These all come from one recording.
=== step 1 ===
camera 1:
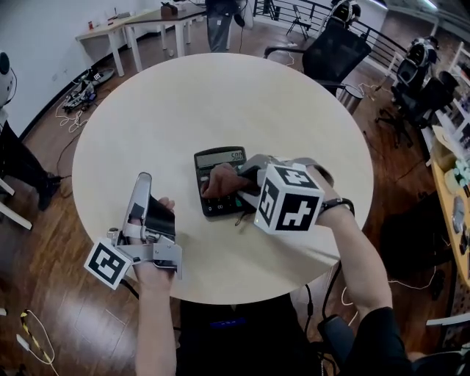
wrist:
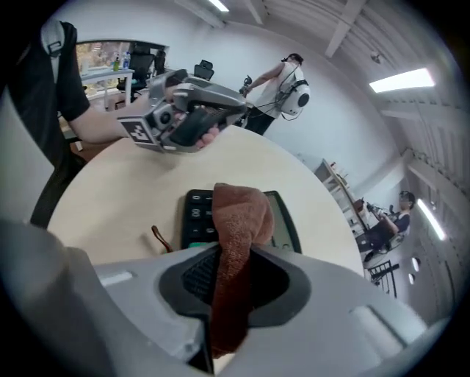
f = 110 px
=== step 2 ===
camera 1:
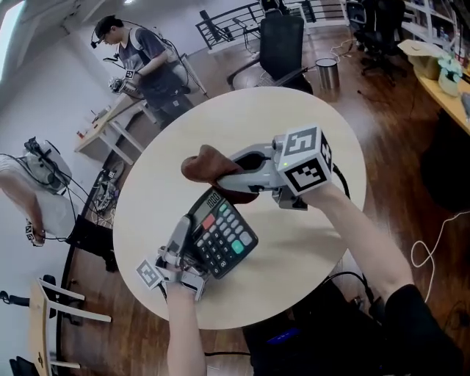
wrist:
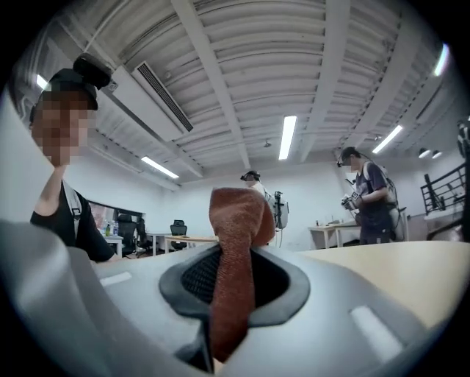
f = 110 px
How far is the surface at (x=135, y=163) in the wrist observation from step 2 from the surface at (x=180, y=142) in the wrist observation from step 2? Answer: 170.1cm
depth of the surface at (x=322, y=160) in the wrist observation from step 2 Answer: 301.7cm
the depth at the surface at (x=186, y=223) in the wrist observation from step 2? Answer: 373.8cm
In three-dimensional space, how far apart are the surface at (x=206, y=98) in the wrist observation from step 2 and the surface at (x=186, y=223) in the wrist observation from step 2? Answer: 378.8cm
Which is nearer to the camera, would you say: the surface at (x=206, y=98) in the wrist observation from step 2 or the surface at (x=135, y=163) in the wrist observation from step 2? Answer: the surface at (x=206, y=98) in the wrist observation from step 2
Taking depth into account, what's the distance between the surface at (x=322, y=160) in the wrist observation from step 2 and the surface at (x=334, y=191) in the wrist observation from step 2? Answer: 104.3cm
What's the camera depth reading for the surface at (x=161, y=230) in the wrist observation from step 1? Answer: 11.9cm
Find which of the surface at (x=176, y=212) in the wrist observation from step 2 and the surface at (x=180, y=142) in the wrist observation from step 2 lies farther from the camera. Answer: the surface at (x=176, y=212) in the wrist observation from step 2
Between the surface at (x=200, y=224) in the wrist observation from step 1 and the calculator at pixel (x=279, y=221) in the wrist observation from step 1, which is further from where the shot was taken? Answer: the calculator at pixel (x=279, y=221) in the wrist observation from step 1
